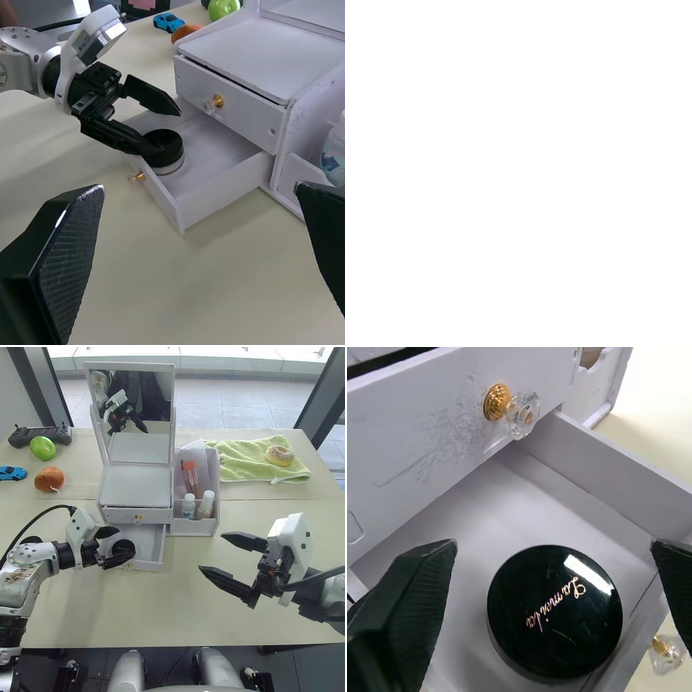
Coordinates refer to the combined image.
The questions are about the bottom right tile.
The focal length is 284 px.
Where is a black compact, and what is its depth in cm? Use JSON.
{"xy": [551, 609], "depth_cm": 8.4}
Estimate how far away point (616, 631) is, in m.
0.08
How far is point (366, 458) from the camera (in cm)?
7.6
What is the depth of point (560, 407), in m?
0.17
